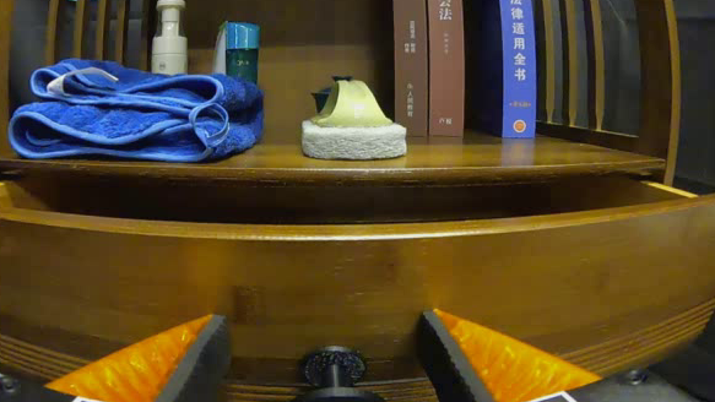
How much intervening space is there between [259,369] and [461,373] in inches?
3.43

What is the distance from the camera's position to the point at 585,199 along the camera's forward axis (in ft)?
0.94

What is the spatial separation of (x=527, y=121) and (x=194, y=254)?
0.38 meters

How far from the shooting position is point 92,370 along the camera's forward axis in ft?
0.29

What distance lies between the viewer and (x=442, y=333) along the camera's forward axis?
0.424 ft

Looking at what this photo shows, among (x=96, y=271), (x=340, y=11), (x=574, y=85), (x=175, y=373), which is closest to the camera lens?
(x=175, y=373)

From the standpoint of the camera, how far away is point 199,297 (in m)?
0.14

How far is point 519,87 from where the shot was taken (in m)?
0.39

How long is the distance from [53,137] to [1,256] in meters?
0.14

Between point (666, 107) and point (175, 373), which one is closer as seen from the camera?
point (175, 373)

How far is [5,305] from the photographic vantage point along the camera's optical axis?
13.5cm

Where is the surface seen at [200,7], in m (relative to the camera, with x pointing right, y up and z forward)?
(-0.233, 0.327, 0.501)

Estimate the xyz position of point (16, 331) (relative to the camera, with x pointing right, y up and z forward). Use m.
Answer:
(-0.168, -0.085, 0.138)

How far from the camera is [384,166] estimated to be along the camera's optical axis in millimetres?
251

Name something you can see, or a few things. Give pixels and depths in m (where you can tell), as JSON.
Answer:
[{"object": "white pump bottle", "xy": [168, 39], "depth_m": 0.406}, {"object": "white sponge", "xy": [353, 125], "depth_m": 0.274}, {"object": "countertop", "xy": [513, 158]}, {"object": "folded blue towel", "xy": [137, 113], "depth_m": 0.239}, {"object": "teal box", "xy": [238, 50], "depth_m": 0.417}]

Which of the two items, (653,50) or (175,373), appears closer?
(175,373)

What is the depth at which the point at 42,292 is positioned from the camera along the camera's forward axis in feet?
0.44

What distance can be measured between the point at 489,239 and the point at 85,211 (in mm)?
280
